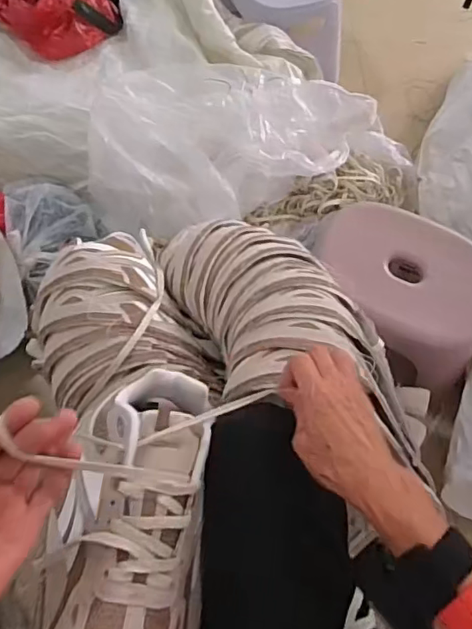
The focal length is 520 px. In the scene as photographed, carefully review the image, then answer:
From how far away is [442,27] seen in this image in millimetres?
1225

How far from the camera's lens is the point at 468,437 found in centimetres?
79.0

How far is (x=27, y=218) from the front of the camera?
2.951 ft

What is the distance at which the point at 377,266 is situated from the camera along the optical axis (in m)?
0.800

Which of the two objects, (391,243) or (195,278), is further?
(391,243)

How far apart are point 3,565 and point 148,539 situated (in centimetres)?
10.8

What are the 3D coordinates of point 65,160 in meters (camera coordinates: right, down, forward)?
(-0.312, -0.295, 0.943)

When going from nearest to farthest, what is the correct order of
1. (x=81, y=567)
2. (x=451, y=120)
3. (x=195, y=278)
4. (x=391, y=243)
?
(x=81, y=567) → (x=195, y=278) → (x=391, y=243) → (x=451, y=120)

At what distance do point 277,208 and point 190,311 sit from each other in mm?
358

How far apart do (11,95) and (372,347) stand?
30.01 inches

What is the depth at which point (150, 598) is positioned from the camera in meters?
0.433

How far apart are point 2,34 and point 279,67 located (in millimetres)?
541

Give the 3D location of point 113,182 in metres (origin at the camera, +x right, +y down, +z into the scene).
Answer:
(-0.195, -0.221, 0.822)

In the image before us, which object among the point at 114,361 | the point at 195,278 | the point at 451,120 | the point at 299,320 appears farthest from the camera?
the point at 451,120

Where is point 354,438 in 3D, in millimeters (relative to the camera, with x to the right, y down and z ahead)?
(89, 83, 410)

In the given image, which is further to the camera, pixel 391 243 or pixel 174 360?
pixel 391 243

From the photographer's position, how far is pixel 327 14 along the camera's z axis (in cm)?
97.9

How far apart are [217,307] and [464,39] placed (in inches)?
42.55

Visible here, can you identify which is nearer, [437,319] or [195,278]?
[195,278]

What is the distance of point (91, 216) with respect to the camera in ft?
3.042

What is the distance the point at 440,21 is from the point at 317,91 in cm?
70.0

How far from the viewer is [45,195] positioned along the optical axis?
911mm

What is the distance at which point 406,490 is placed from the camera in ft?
1.317
